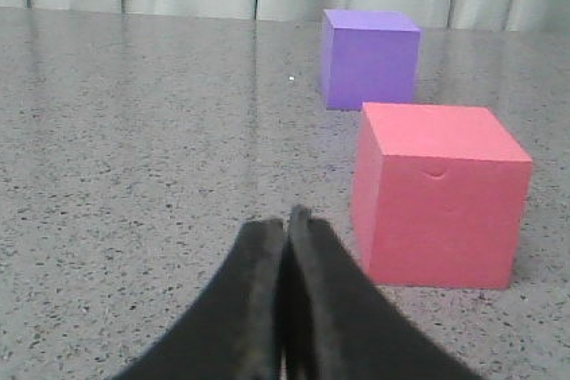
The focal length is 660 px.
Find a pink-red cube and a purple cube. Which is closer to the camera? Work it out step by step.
Pink-red cube: at (442, 174), depth ~ 25.8 cm
Purple cube: at (368, 46), depth ~ 45.5 cm
Compare the depths: 25.8 < 45.5
Closer to the camera: pink-red cube
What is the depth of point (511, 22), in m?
0.733
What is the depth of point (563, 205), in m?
0.353
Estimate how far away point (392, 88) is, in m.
0.467
